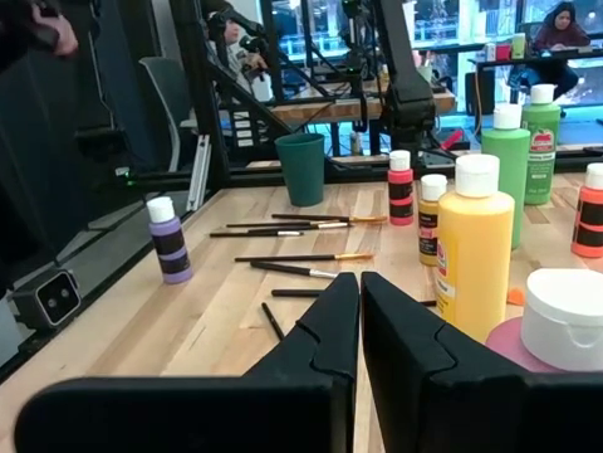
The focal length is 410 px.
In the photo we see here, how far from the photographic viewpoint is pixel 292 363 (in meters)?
0.062

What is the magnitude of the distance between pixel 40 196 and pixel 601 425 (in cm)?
277.3

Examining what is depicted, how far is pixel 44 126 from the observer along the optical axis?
238.2cm

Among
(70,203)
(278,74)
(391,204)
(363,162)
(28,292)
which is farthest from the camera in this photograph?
(70,203)

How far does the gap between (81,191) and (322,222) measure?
8.187 ft

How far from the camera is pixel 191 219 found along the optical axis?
27.00 inches

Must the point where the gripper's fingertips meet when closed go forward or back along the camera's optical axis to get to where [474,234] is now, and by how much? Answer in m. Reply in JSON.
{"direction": "forward", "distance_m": 0.147}

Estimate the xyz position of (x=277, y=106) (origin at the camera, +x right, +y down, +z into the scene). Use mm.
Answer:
(-107, -540, 1854)

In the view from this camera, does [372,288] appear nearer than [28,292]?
Yes

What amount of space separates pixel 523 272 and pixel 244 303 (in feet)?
0.977

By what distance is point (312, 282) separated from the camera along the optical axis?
0.460 metres

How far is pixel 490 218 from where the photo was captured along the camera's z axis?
0.818 feet

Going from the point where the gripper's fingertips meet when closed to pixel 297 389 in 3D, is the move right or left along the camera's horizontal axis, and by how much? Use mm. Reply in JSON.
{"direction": "left", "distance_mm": 18}

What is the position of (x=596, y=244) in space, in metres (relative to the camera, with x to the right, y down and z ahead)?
(0.320, 0.020, 0.422)

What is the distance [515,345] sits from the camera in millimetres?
133

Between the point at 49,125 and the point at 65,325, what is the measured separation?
2416 mm

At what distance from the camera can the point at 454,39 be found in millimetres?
3620

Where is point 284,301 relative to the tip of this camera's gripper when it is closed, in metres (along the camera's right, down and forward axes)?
(-0.035, 0.060, 0.323)

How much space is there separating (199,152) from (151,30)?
277.6cm

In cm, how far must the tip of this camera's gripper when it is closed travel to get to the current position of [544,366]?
6.5

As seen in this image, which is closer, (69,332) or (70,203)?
(69,332)

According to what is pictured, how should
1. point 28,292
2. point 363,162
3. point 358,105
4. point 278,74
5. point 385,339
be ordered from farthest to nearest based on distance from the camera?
1. point 278,74
2. point 358,105
3. point 363,162
4. point 28,292
5. point 385,339

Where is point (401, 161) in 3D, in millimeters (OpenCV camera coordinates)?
(132, -85, 533)

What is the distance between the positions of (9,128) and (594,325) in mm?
2657

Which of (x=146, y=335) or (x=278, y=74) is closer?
(x=146, y=335)

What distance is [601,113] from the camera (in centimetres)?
351.8

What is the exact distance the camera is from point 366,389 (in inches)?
12.12
